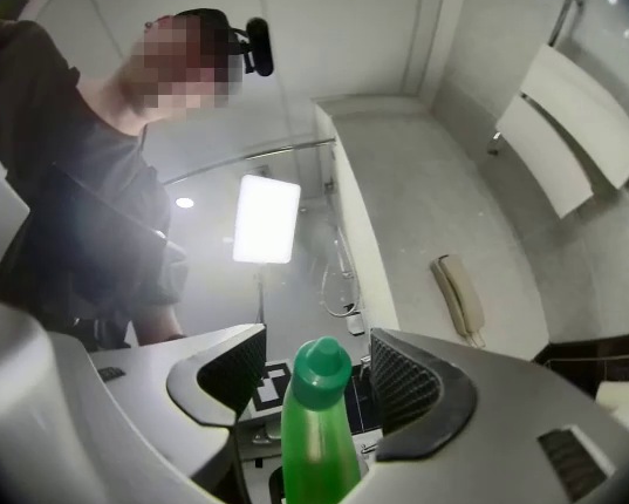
Looking through the camera, point [474, 305] is about thirty-four centimetres away.
The green cap at [321, 372] has a depth from the camera of seven centimetres.
The green cap at [321, 372] and point [351, 90] sit about one hundred five centimetres from each other.
